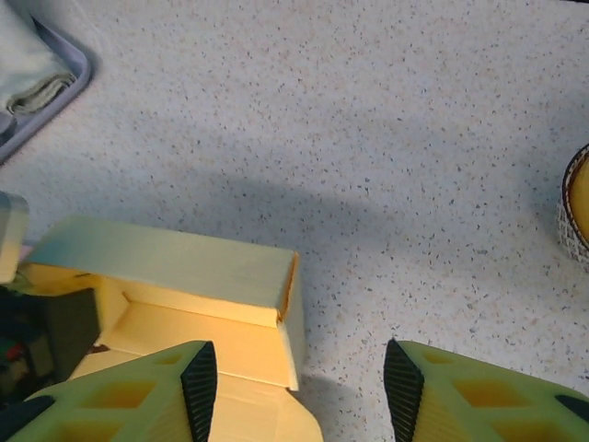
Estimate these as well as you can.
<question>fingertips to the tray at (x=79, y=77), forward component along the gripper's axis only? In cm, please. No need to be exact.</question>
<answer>roughly 36 cm</answer>
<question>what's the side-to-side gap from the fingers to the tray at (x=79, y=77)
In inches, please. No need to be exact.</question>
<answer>left by 10 in</answer>
